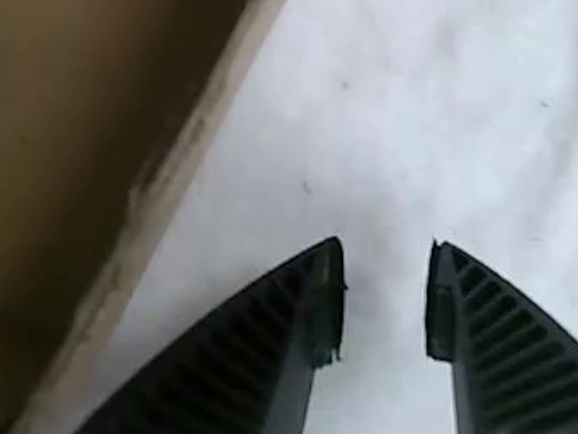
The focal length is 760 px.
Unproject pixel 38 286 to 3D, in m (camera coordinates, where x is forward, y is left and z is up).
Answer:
(0.155, 0.047, -0.013)

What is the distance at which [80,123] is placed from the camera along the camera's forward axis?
15.4 centimetres

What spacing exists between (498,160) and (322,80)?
0.041 meters

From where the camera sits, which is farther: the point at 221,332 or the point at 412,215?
the point at 412,215

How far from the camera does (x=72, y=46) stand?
0.500 ft

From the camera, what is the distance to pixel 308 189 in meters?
0.159

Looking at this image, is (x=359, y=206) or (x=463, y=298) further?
(x=359, y=206)

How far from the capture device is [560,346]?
107 mm

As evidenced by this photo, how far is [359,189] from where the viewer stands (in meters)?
0.159

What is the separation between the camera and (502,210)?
0.160 meters

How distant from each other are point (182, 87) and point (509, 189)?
0.071 metres

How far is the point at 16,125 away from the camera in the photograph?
153 millimetres

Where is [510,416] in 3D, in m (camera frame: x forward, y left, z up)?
(0.097, -0.028, -0.026)

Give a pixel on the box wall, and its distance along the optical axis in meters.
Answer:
[208,125], 0.156 meters

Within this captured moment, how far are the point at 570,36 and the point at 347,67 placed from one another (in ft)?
0.160

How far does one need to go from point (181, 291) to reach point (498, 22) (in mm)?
87

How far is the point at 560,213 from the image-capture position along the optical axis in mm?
160
